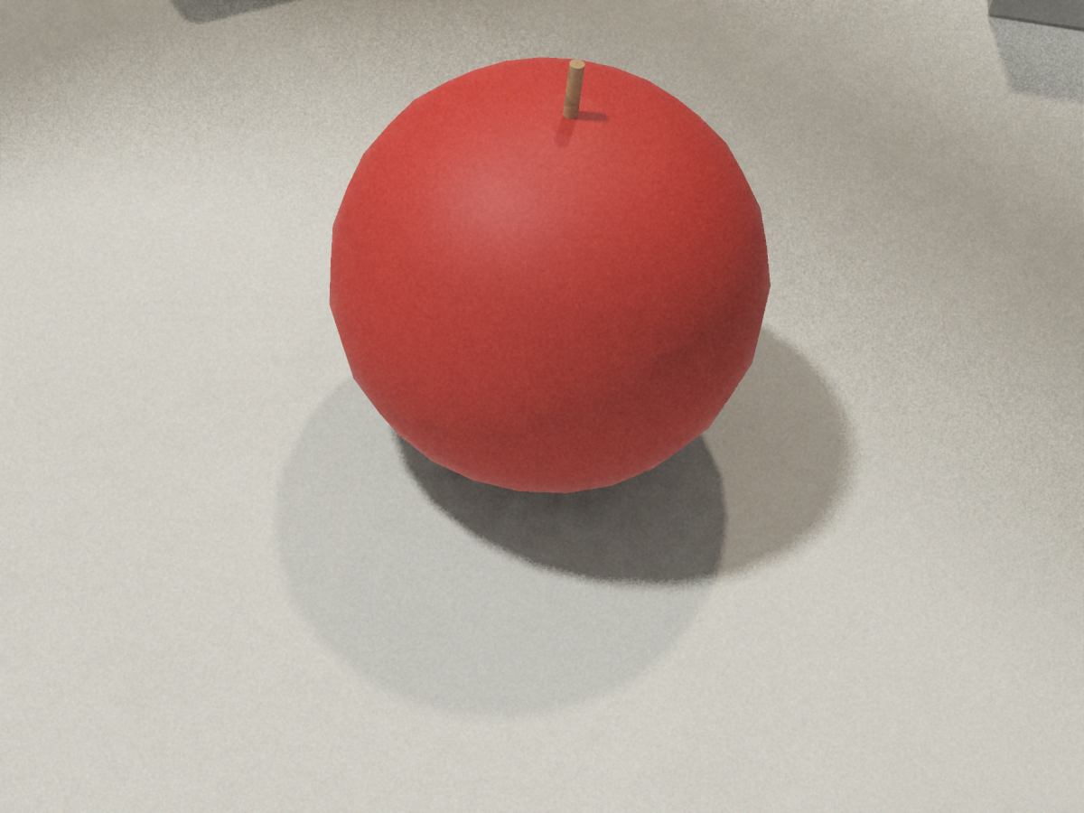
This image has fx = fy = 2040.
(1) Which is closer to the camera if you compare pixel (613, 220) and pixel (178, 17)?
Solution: pixel (613, 220)
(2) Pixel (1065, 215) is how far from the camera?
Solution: about 444 mm
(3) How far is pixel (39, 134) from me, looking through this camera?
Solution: about 430 mm
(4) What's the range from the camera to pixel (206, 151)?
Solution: about 431 mm
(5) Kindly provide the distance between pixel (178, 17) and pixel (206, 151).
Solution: about 49 mm
